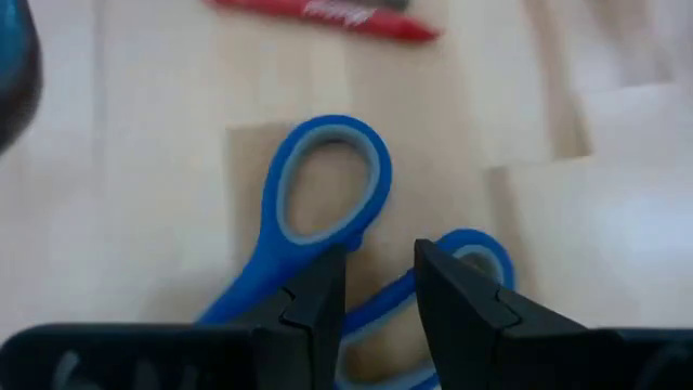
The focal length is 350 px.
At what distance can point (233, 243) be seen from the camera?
3.90 inches

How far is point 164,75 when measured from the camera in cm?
10.4

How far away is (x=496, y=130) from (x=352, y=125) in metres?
0.044

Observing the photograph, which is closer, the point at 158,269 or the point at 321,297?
the point at 321,297

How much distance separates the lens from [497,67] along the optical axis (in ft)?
0.352

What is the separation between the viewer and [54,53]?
0.103 m

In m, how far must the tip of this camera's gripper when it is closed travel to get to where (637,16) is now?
0.112

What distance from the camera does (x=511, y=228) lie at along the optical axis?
0.336 feet

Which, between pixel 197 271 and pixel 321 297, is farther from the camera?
pixel 197 271

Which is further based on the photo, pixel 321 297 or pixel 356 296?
pixel 356 296

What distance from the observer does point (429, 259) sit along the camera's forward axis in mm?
91

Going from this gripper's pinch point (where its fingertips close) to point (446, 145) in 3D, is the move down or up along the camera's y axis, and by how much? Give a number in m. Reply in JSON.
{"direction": "up", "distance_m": 0.035}

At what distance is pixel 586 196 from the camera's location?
104 mm

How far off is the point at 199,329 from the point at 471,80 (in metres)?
0.101

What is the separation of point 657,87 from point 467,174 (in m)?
0.068

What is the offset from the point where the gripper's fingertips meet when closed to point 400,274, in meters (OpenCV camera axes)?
(0.004, 0.003, -0.010)

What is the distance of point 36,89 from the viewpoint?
4.04 inches

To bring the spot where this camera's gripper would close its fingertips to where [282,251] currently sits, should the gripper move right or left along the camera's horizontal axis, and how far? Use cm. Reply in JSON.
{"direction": "left", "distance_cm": 2.8}

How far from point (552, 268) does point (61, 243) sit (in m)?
0.141

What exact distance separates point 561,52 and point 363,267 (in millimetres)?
91

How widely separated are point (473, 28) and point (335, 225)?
0.245 feet

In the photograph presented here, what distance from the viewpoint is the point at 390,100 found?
10.5 cm

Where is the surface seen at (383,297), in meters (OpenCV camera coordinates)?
(0.010, 0.027, 0.097)

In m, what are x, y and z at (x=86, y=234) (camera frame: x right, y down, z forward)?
(-0.074, 0.010, 0.098)

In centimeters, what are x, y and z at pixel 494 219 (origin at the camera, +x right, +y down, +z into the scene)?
(4.3, 0.6, 10.2)
